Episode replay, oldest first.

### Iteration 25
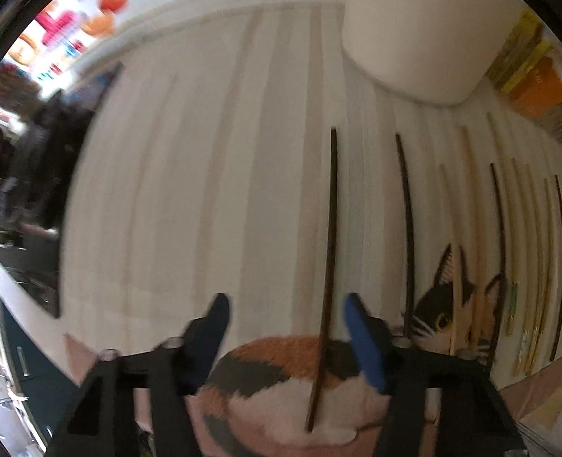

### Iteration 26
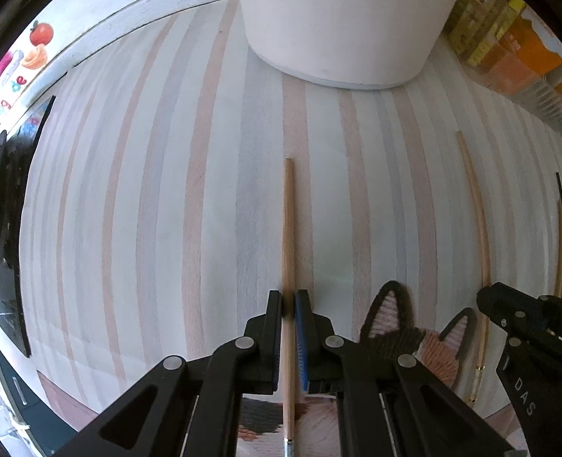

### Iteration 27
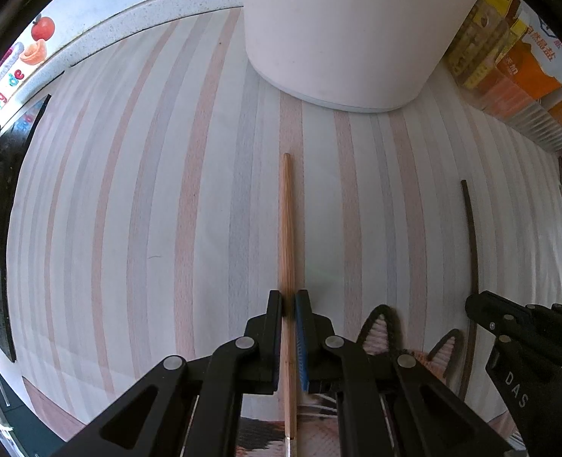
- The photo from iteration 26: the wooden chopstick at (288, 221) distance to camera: 13 cm.
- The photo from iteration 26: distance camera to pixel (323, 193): 13 cm.
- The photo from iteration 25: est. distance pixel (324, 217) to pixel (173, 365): 12 cm.
